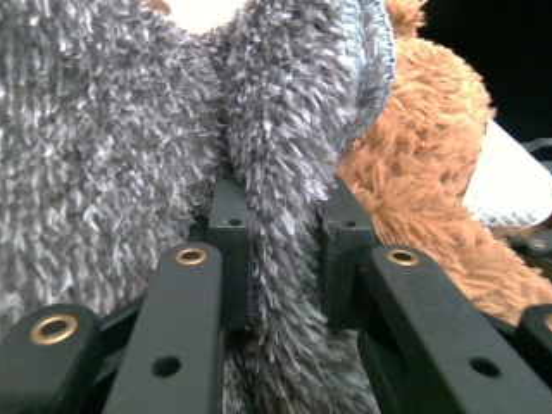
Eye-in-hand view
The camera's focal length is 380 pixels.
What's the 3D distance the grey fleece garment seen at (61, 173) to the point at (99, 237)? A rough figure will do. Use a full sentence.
The point at (99, 237) lies at a distance from the grey fleece garment seen at (61, 173) of about 2 centimetres.
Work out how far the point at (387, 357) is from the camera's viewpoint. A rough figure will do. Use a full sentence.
The distance between the lens and the point at (387, 357) is 7 centimetres.
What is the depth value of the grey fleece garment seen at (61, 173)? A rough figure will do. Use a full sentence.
Along the camera's viewing axis, the grey fleece garment seen at (61, 173) is 9 centimetres out.
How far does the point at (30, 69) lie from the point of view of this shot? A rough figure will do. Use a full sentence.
The image puts the point at (30, 69) at a depth of 9 centimetres.
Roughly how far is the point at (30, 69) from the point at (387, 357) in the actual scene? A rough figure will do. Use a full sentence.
The real-world distance between the point at (30, 69) and the point at (387, 357) is approximately 11 centimetres.
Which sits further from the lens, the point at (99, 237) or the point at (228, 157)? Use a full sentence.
Between the point at (228, 157) and the point at (99, 237), the more distant from the lens is the point at (228, 157).
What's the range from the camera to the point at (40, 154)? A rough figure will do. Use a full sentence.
The distance between the lens and the point at (40, 154) is 9 centimetres.
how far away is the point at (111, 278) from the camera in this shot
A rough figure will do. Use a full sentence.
The distance from the camera to the point at (111, 278) comes out to 9 centimetres.
